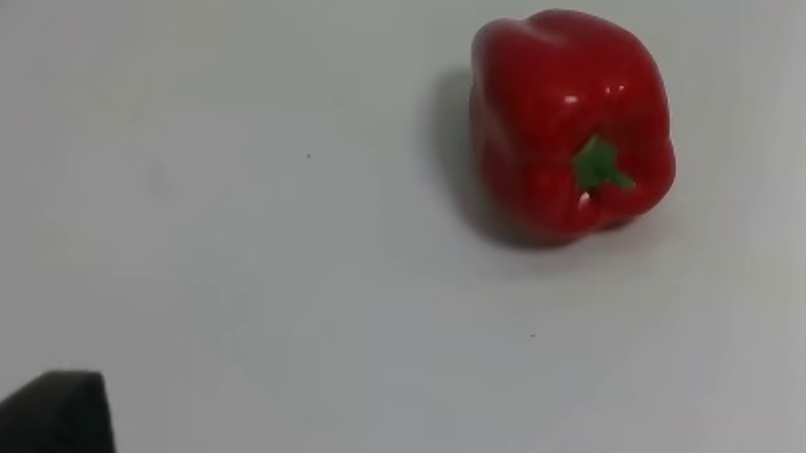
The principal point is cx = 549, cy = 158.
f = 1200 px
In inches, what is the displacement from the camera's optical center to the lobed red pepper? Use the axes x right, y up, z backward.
(0.3, 0.7, -16.3)

